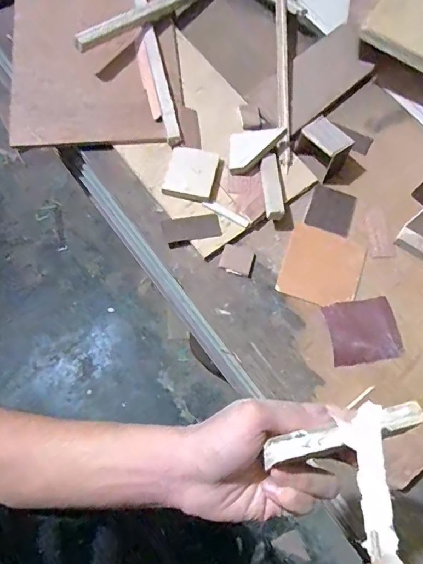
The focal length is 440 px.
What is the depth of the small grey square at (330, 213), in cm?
64.6
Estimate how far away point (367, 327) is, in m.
0.587
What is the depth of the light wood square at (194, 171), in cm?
62.9
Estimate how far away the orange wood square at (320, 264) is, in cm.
61.4
